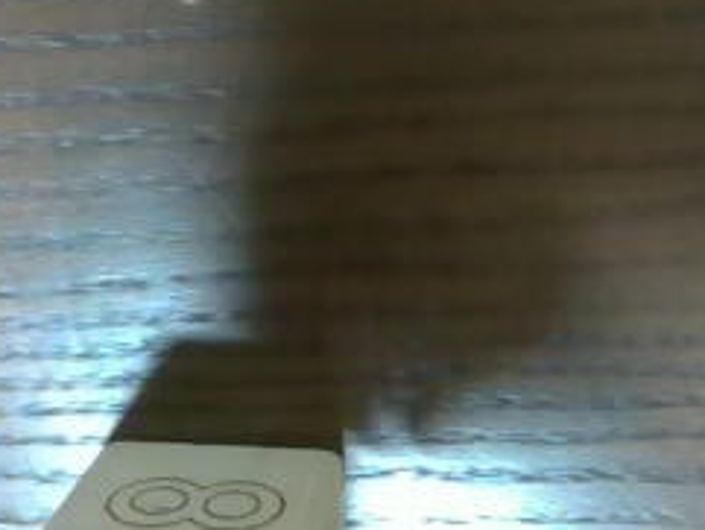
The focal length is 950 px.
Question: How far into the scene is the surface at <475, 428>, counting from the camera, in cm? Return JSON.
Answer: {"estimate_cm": 11.3}

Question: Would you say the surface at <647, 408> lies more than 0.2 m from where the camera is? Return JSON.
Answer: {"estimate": false}

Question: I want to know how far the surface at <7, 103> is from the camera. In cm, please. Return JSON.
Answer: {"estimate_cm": 10.8}

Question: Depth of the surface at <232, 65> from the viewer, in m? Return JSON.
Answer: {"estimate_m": 0.105}

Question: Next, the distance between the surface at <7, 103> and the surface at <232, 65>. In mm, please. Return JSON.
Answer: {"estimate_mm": 26}

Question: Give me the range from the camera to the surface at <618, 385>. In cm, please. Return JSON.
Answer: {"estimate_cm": 11.0}

